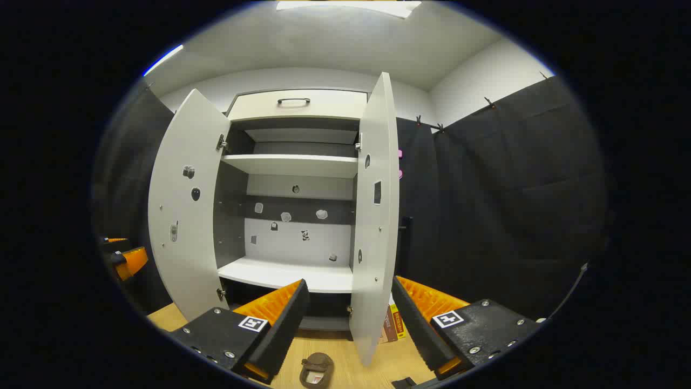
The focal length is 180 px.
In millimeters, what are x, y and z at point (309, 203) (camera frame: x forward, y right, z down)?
(824, -178, 27)

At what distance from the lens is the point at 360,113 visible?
59.6 centimetres

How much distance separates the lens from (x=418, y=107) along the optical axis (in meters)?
2.038

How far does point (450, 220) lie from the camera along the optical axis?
3.327 ft

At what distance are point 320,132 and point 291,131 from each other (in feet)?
0.436

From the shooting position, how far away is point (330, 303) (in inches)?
24.96

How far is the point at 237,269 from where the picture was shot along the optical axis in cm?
51.8

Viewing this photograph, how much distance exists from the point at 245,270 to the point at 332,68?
2.898 metres

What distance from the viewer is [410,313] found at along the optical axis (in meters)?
0.092

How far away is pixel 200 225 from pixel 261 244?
418mm

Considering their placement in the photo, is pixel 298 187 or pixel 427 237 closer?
pixel 298 187

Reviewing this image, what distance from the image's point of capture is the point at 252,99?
537 millimetres

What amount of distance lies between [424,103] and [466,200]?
2.085m

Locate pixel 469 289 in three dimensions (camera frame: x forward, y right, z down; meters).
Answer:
(0.703, 0.757, 0.634)

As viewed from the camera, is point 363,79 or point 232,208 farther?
point 363,79

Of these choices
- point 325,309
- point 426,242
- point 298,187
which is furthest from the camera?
point 426,242

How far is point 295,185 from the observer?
0.826 m
